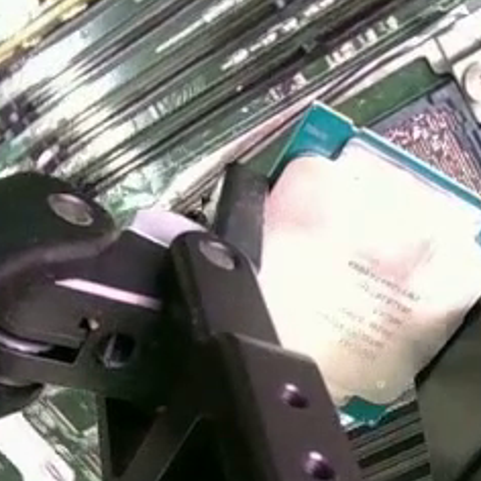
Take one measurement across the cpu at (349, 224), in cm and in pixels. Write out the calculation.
Real size ≈ 4.6 cm
Edges: (282, 149), (450, 335)
Size in the image = √((450 - 282)² + (335 - 149)²) = 251 px
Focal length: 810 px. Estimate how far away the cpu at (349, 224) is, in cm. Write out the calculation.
Depth = focal length · real size / size in the image = 810 · 4.6 / 251 = 14.8 cm
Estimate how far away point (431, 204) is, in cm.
13.9
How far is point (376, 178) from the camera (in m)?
0.137
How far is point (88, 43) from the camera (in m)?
0.165
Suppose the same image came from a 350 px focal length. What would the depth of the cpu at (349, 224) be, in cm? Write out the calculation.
Depth = focal length · real size / size in the image = 350 · 4.6 / 251 = 6.4 cm
